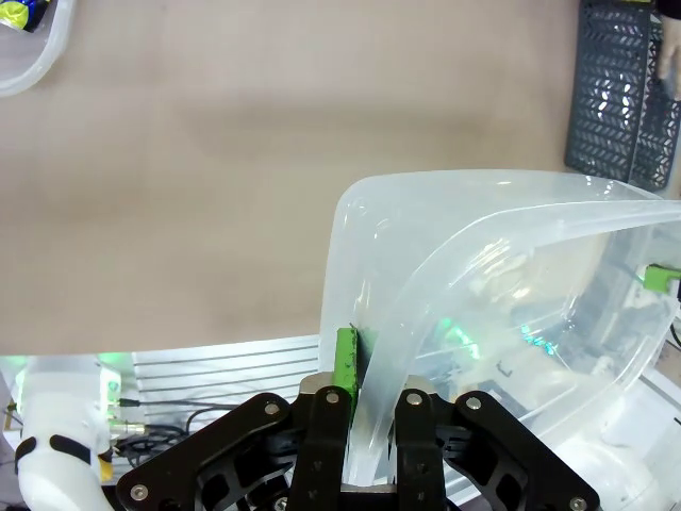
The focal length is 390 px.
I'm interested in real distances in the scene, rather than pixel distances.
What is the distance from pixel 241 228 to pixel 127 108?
0.158 meters

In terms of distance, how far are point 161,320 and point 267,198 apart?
171 millimetres

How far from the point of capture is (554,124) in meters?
0.483

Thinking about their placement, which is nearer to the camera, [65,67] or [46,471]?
[65,67]

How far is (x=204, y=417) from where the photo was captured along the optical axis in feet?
2.095

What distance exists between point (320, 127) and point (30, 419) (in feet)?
1.622

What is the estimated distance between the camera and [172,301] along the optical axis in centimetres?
36.9

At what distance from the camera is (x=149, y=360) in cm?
54.1

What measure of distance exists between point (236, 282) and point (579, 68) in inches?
21.89

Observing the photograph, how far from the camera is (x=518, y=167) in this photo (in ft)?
1.603

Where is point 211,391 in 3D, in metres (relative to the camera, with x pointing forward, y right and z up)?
(0.622, -0.225, -0.227)

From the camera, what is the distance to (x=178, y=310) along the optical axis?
1.235ft

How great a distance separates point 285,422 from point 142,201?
0.285m

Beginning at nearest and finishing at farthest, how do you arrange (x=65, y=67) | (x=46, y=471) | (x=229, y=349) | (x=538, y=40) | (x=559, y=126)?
(x=65, y=67)
(x=46, y=471)
(x=538, y=40)
(x=559, y=126)
(x=229, y=349)

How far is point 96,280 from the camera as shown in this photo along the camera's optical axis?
1.056ft

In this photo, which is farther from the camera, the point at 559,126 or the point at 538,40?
the point at 559,126

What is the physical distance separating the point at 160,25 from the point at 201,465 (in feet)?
1.035

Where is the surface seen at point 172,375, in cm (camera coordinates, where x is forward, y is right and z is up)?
(57.3, -27.4, -18.7)

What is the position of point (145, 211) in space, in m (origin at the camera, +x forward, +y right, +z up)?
(0.317, -0.177, 0.045)

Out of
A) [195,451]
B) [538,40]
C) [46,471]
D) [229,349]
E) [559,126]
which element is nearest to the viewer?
[195,451]

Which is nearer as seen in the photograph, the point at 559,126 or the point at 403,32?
the point at 403,32

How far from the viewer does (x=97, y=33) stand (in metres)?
0.228

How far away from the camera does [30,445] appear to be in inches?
12.03
